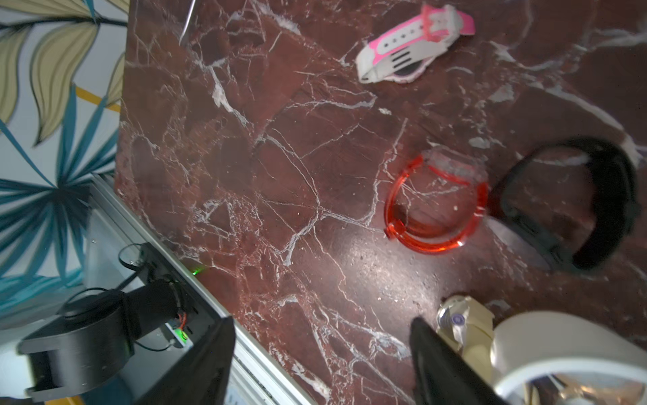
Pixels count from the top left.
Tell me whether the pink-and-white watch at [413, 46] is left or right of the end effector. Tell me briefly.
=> Right, that's it.
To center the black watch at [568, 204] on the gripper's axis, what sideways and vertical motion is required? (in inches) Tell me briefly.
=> I'd say 6.4 inches to the right and 0.7 inches up.
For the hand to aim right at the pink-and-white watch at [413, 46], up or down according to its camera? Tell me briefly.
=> Camera frame says up.
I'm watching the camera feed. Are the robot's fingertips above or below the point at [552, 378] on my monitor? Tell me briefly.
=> The robot's fingertips appear above the point at [552, 378] in the shot.
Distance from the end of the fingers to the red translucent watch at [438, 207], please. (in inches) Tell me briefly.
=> Distance is 5.5 inches.
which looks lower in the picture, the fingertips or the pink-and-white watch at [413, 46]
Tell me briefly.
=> In the picture, the fingertips appear lower than the pink-and-white watch at [413, 46].
